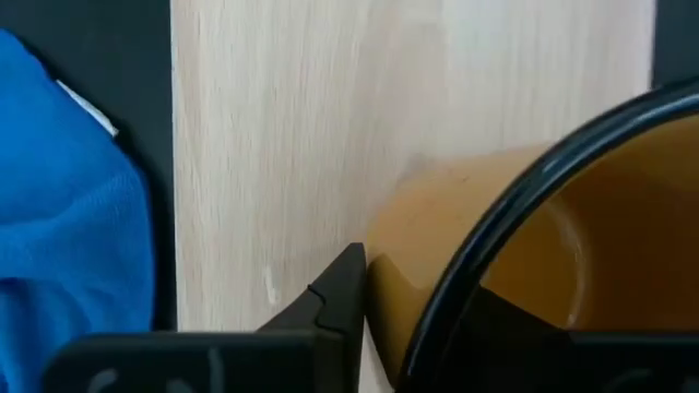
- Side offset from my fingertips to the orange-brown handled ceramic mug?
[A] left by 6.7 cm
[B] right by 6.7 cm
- [B] right by 6.7 cm
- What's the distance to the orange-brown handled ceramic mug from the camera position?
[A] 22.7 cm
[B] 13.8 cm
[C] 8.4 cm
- [B] 13.8 cm
